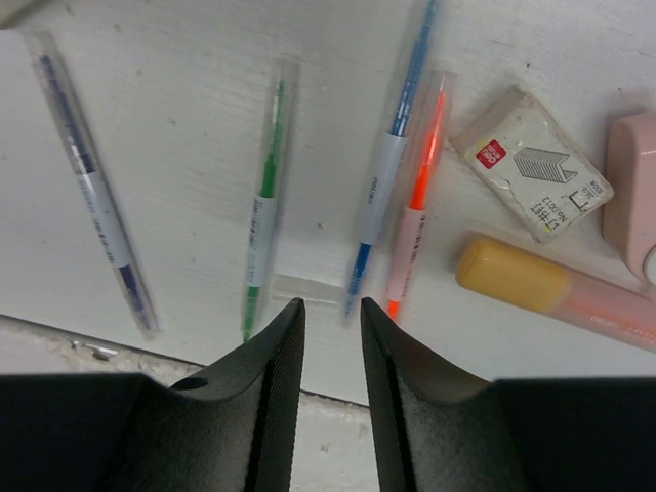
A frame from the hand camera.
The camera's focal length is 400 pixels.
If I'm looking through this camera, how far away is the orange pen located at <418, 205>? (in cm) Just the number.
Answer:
16.4
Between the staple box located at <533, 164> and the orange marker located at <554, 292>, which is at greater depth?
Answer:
orange marker
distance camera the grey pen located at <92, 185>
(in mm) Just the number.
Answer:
176
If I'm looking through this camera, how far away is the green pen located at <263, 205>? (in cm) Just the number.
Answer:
17.4
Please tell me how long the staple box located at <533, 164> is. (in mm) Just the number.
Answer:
53
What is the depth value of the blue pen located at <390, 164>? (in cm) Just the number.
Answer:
15.4
